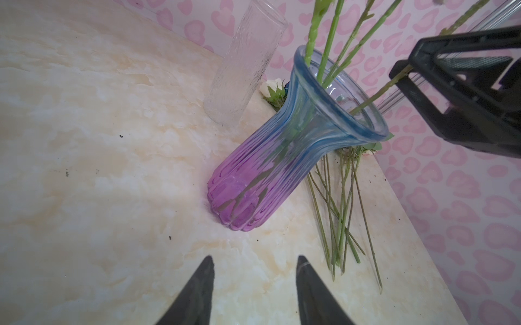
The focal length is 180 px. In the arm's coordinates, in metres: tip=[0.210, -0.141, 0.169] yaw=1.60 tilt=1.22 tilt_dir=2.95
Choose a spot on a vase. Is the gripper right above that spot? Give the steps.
Vase: pixel (313, 126)
Going straight down, the gripper lands at: (175, 299)
Error right in the picture ~ 0.036 m
Error up in the picture ~ 0.090 m
Picture right, in the arm's axes = (cos(yaw), sin(yaw)) = (cos(1.60), sin(1.60)) = (-0.029, 1.000)
Picture up, in the arm's axes = (-sin(yaw), cos(yaw)) = (-1.000, -0.029)
Move = error right * picture right + error up * picture up = 0.036 * (-0.029, 1.000) + 0.090 * (-1.000, -0.029) = (-0.091, 0.033) m
Goal = tip + move = (0.210, -0.141) + (-0.091, 0.033) = (0.119, -0.108) m
Distance to move = sqrt((-0.091)**2 + 0.033**2) = 0.097 m
Lined up (within 0.02 m)? 0.097 >= 0.02, so no
